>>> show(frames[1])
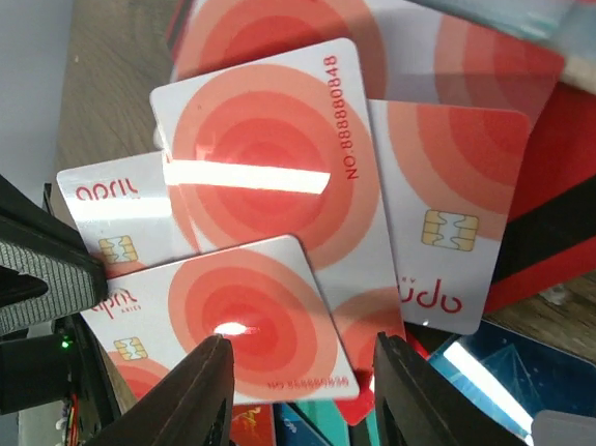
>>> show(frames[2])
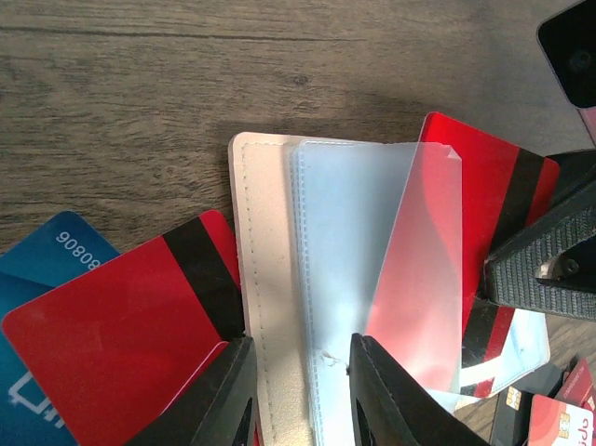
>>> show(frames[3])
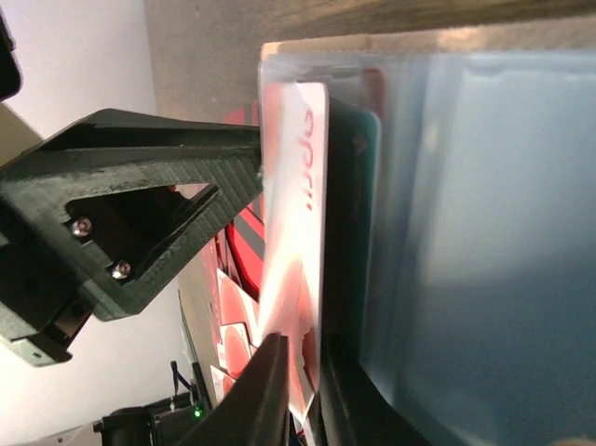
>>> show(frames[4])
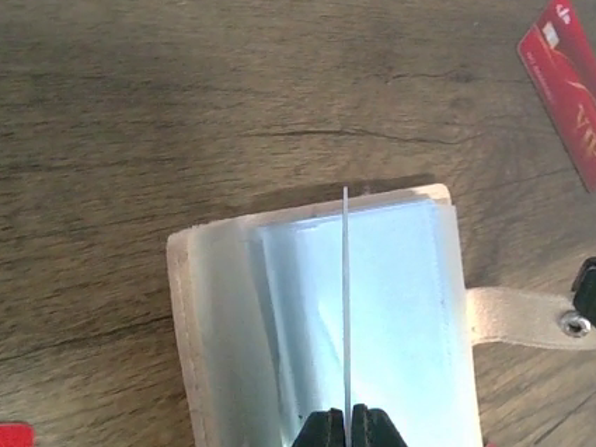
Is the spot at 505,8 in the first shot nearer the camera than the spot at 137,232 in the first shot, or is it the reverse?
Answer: the spot at 505,8 in the first shot
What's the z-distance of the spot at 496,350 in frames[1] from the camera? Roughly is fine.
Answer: ~96mm
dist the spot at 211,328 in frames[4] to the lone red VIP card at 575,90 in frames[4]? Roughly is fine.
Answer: ~217mm
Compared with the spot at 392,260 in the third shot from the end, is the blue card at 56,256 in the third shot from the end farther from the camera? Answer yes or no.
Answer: no
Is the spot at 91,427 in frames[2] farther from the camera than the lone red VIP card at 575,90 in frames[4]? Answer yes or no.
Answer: no
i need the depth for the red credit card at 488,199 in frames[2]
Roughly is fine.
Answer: ~121mm
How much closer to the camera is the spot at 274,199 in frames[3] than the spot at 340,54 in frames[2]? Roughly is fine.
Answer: 26mm
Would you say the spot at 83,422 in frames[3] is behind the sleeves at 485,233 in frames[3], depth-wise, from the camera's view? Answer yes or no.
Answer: yes
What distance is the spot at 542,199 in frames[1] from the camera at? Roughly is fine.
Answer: ~89mm
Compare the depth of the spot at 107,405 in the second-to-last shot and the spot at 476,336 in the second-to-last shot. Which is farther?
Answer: the spot at 107,405 in the second-to-last shot
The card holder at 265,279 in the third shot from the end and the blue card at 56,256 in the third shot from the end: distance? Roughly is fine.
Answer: ~50mm
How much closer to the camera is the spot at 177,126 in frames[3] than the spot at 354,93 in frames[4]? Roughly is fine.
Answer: 44mm
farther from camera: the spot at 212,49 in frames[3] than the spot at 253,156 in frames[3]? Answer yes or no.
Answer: yes
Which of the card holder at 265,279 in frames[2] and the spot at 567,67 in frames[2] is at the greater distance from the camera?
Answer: the spot at 567,67 in frames[2]
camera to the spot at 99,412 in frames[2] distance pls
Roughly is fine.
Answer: ~81mm
